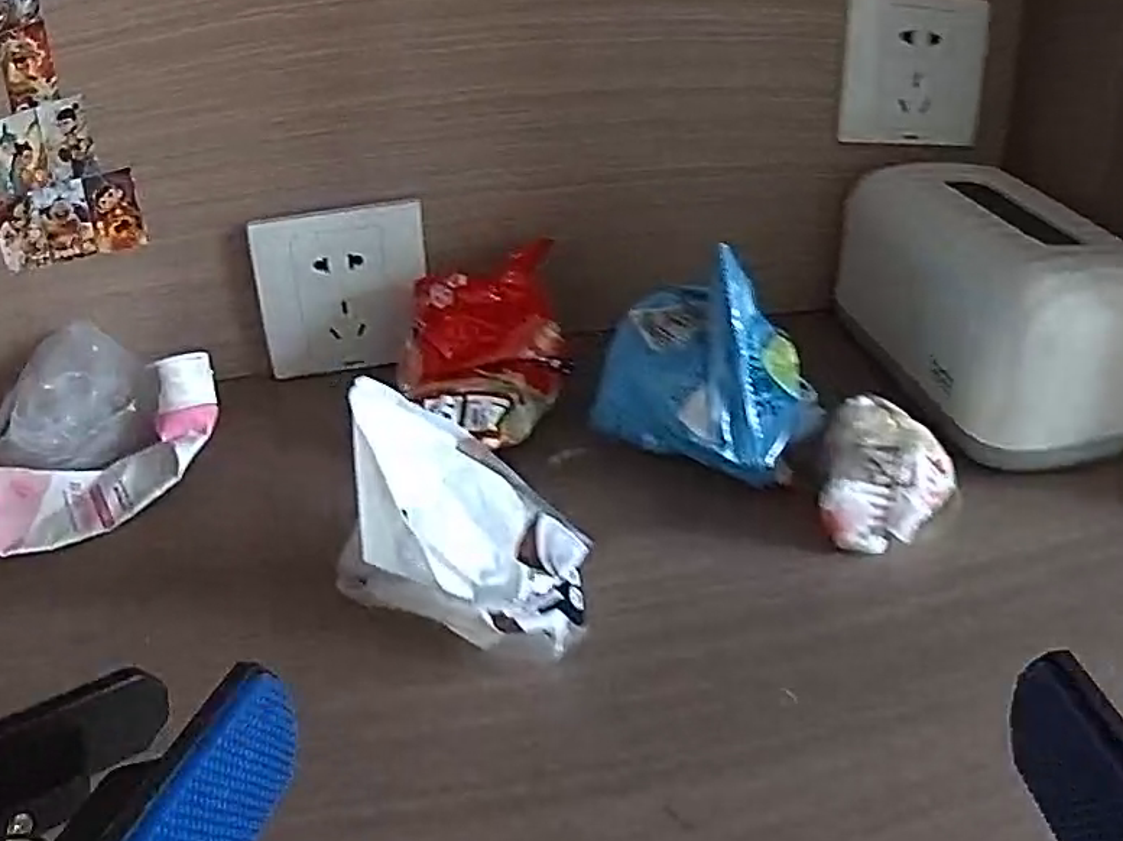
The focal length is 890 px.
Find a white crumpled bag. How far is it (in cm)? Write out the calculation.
Location: (453, 541)
Edges: (353, 486), (584, 571)
Apparent size = √((584 - 353)² + (571 - 486)²) = 246 px
Physical size ≈ 7.3 cm
Distance = focal length · physical size / apparent size = 890 · 7.3 / 246 = 26.4 cm
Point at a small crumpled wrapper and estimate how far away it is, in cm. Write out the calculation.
Location: (882, 474)
Edges: (822, 429), (922, 529)
Apparent size = √((922 - 822)² + (529 - 429)²) = 141 px
Physical size ≈ 5.3 cm
Distance = focal length · physical size / apparent size = 890 · 5.3 / 141 = 33.5 cm
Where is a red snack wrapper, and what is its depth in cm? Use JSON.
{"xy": [486, 338], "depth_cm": 37.1}
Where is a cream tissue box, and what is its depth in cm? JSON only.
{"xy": [1008, 338], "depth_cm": 33.3}
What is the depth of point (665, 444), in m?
0.354
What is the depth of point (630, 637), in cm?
28.8
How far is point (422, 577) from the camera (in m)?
0.243
